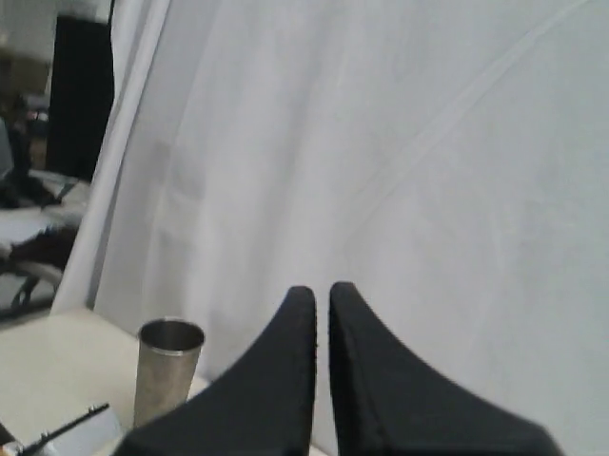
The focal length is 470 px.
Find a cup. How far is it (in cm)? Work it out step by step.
Location: (168, 365)
Endpoints: (137, 372), (193, 375)
Apparent span = √((193 - 137)² + (375 - 372)²) = 56 px
Real span ≈ 7.5 cm
Distance from the camera = focal length × real span / apparent span = 470 × 7.5 / 56 = 62.9 cm
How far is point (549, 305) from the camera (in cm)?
55.1
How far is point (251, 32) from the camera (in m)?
0.64
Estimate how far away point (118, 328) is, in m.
0.85
